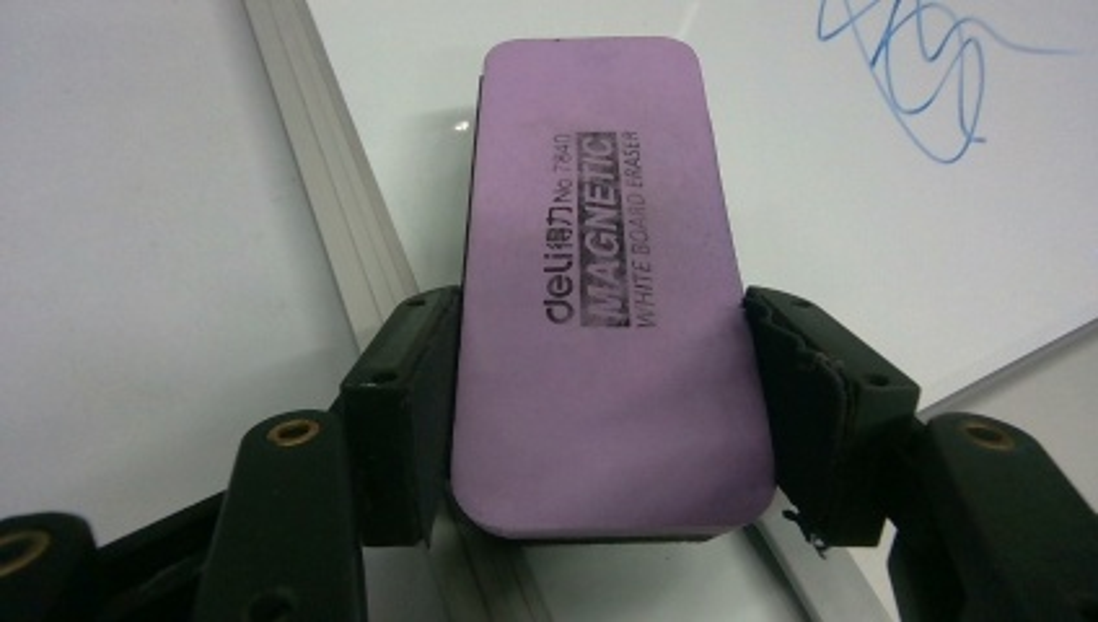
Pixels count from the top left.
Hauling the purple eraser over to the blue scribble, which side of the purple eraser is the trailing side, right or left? left
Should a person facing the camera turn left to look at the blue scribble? yes
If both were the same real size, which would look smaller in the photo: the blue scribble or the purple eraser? the blue scribble
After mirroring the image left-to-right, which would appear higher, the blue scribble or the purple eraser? the blue scribble
